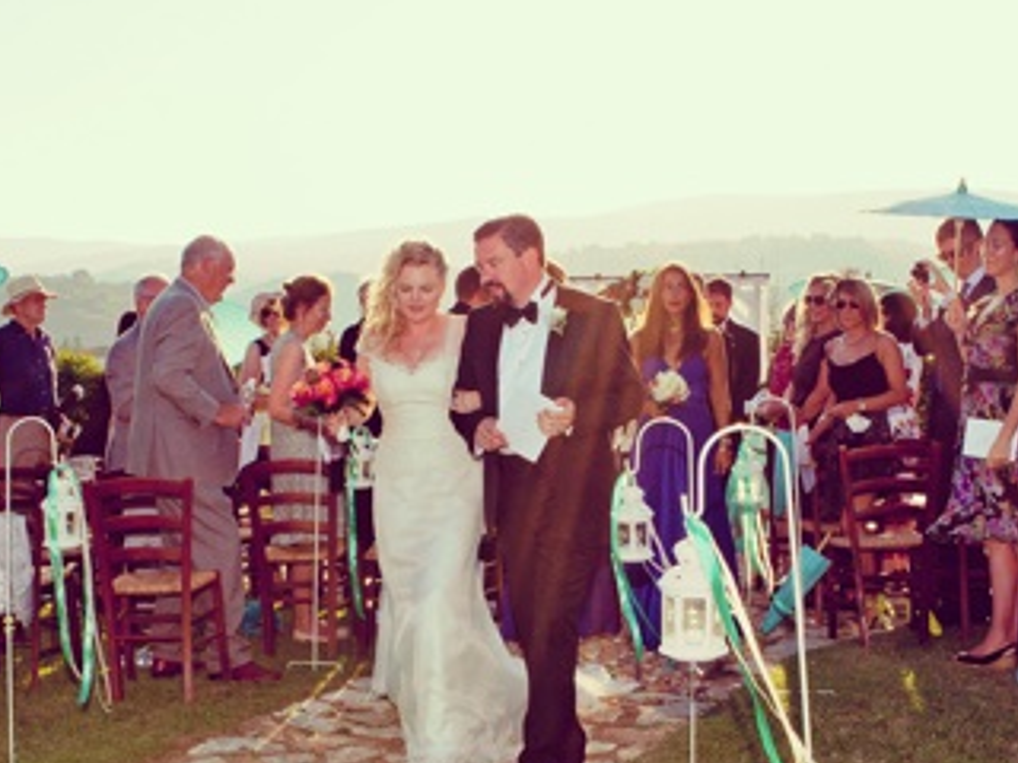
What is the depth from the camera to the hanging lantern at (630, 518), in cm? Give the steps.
Edges: (627, 471), (632, 565)
True span across the view ≈ 34.9 cm
Span in the image = √((632 − 627)² + (565 − 471)²) = 94 px
Focal length ≈ 1590 px
Depth = focal length × true span ÷ span in the image = 1590 × 34.9 ÷ 94 = 590.3 cm
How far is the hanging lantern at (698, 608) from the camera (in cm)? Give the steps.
Edges: (692, 537), (694, 665)
True span across the view ≈ 39.6 cm
Span in the image = √((694 − 692)² + (665 − 537)²) = 128 px
Depth = focal length × true span ÷ span in the image = 1590 × 39.6 ÷ 128 = 491.9 cm
